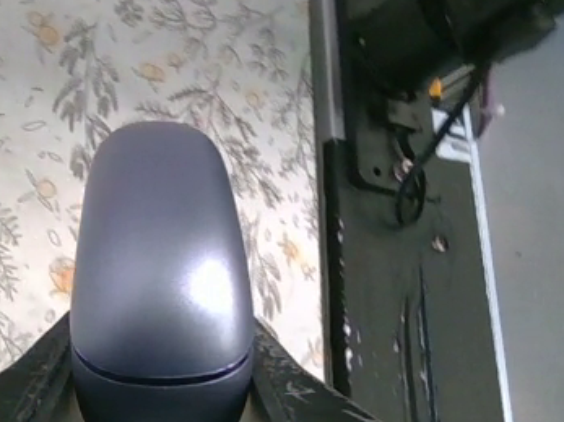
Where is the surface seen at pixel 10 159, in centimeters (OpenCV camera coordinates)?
(-13.6, -2.6, 33.5)

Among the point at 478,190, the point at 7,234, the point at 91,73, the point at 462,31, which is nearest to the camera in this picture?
the point at 7,234

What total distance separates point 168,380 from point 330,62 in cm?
40.7

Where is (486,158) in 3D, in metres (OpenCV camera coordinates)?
(0.145, -0.038, 0.537)

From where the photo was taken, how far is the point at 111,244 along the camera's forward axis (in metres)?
0.101

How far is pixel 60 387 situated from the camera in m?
0.097

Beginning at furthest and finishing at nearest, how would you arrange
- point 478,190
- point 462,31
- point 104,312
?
1. point 478,190
2. point 462,31
3. point 104,312

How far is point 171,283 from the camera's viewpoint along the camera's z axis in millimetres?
98

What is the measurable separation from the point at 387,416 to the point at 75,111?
24.8 cm

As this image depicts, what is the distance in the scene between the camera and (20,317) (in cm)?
31.3

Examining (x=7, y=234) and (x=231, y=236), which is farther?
(x=7, y=234)

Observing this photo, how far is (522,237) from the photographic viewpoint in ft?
1.738

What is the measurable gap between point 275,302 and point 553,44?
38.0cm

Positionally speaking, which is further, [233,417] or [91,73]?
[91,73]

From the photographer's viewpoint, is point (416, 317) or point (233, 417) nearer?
point (233, 417)

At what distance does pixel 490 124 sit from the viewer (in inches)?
21.70

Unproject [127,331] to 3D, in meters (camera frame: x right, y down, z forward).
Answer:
(-0.022, 0.017, 0.095)

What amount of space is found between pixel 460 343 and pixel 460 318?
0.016 metres

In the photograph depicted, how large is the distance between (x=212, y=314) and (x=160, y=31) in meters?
0.341

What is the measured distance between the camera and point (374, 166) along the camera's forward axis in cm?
46.0

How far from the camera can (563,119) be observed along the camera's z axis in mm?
606

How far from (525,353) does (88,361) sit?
446 mm

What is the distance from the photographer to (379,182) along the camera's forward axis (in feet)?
1.500
